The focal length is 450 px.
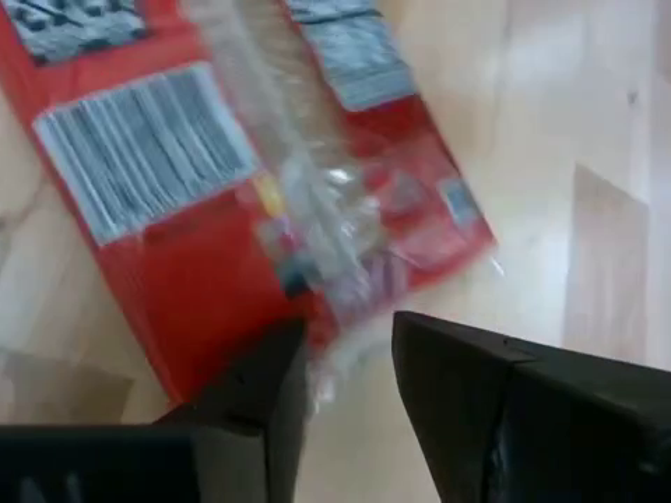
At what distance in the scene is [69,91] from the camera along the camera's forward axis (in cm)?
9.3

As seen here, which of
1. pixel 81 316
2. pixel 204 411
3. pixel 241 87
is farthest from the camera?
pixel 241 87

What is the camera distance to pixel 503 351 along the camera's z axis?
0.237 ft

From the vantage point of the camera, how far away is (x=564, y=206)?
0.17m

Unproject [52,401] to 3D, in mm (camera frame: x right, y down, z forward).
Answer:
(-57, 30, 86)

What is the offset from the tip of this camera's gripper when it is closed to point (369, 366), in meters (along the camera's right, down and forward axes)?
(0.006, 0.011, 0.013)

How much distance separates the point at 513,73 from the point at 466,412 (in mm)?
151

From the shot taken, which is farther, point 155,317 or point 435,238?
point 435,238

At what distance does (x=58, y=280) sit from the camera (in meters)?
0.09

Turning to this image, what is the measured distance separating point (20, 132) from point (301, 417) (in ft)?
0.28

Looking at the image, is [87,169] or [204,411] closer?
[204,411]

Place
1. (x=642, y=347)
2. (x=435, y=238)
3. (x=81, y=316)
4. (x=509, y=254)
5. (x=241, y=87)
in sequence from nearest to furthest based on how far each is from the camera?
1. (x=81, y=316)
2. (x=241, y=87)
3. (x=435, y=238)
4. (x=509, y=254)
5. (x=642, y=347)

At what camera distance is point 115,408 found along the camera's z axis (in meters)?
0.09

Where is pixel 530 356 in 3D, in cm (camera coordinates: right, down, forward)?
(2.9, 1.6, 6.9)

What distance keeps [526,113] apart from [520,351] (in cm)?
12.9

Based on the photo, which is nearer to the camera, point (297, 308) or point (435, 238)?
point (297, 308)

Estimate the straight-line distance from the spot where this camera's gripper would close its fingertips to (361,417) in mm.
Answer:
25

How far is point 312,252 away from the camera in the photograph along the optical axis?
0.11m

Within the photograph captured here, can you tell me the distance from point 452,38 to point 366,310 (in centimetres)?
10.6

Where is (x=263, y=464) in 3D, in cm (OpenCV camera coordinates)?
(-1.0, 3.0, 6.4)

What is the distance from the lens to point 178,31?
0.350 ft

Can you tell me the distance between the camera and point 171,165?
0.10 meters

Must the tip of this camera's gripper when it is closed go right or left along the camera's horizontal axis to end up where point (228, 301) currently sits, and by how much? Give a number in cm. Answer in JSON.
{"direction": "left", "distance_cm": 2.7}

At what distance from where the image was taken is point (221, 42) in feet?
0.37

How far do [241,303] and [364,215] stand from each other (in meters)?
0.04

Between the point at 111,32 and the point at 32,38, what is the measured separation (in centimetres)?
1.6

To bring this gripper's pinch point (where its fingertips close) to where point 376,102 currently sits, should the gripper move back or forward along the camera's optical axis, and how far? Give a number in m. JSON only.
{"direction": "forward", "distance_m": 0.020}
